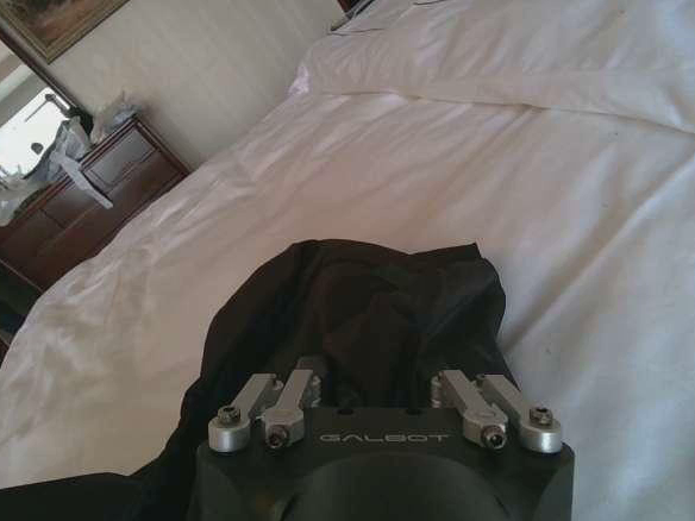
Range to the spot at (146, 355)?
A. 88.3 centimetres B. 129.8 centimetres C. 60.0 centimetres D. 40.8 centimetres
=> C
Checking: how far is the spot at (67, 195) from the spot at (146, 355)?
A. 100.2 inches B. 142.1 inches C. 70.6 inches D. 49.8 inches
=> A
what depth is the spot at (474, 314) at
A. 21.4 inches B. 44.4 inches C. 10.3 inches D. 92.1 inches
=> C
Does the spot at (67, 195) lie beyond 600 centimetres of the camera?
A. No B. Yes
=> A
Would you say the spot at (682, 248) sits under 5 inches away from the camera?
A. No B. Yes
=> A
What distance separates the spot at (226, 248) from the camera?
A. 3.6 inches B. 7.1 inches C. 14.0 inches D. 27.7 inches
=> D
